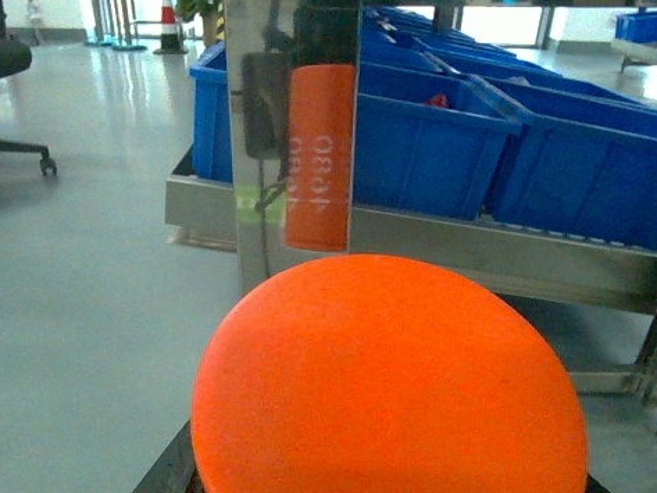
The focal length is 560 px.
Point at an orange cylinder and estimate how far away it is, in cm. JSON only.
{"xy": [391, 433], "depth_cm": 6.4}
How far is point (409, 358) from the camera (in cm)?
6.7
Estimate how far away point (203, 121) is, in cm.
82.0
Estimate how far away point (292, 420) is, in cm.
6.5
